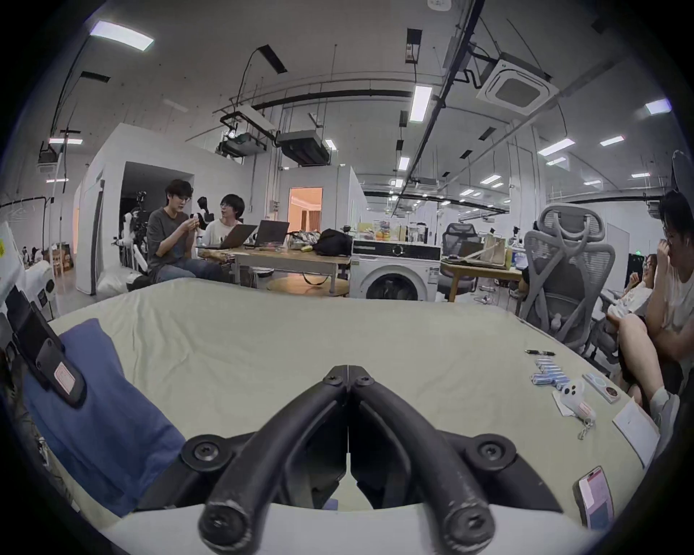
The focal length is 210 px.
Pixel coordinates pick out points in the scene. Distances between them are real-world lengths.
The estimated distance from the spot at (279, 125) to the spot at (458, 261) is 6.18 m.
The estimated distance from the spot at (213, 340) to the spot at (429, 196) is 8.65 m.
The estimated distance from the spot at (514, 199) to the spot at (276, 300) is 7.00 m.
